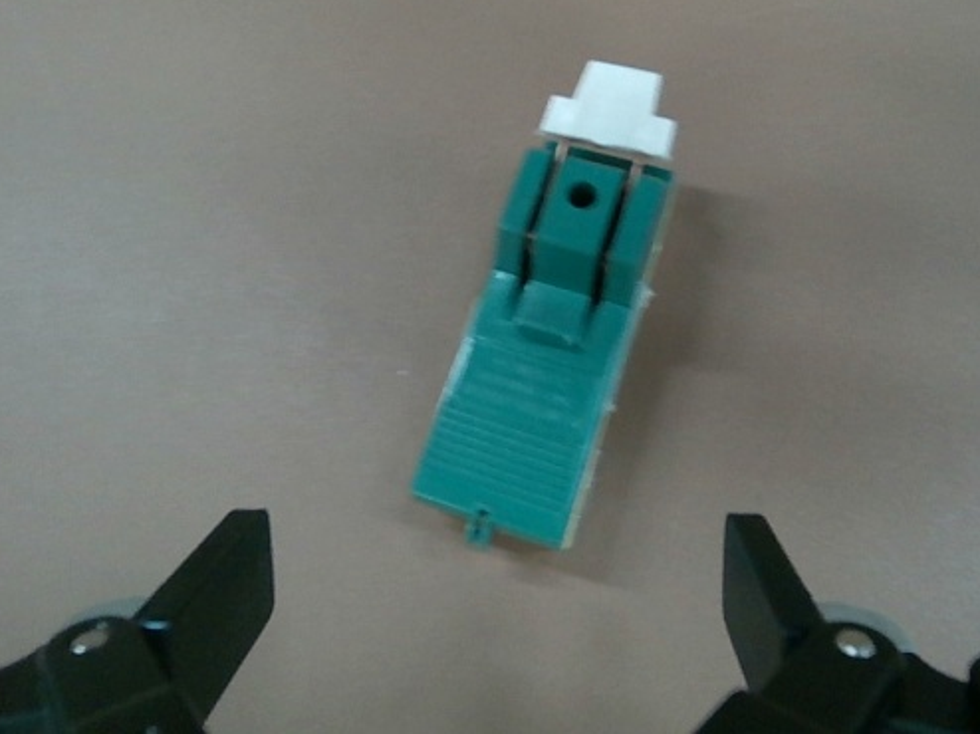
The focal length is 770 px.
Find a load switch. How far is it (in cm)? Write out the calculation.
Location: (550, 358)
Edge pixels: (481, 544), (639, 70)
Size in the image = √((639 − 481)² + (544 − 70)²) = 500 px
Physical size ≈ 14.0 cm
Depth = focal length × physical size / size in the image = 770 × 14.0 / 500 = 21.6 cm
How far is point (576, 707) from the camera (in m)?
0.205
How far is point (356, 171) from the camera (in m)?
0.278
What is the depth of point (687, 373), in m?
0.241
